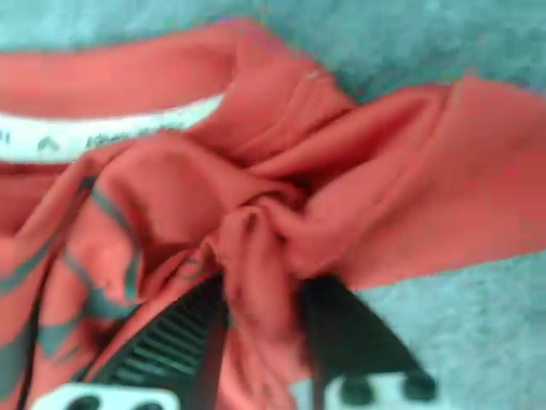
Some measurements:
Q: How much is the distance from the red shirt at (384,196) to point (63,354) (centimeters)? Format: JSON
A: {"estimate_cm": 10.6}
Q: please estimate depth for point (415,377)
Give it in centimeters. Format: JSON
A: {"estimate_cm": 7.9}
Q: Give the depth of the red shirt at (384,196) relative to the camera. Give it in centimeters. Format: JSON
A: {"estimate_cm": 10.4}
Q: what depth is point (370,383) at
Give it in centimeters. Format: JSON
A: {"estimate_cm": 7.7}
Q: What distance is point (217,186) from the camera at (centimeters)? Format: JSON
A: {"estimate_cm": 11.3}
Q: what is distance of point (334,361) to the camera
Give it in centimeters. Format: JSON
A: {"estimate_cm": 8.5}
Q: Could you estimate how far point (74,150) is from the camera (centimeters)? Format: JSON
A: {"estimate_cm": 11.8}
Q: How far from the camera would you say point (191,315) is (centimeters)? Format: JSON
A: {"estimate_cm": 10.3}
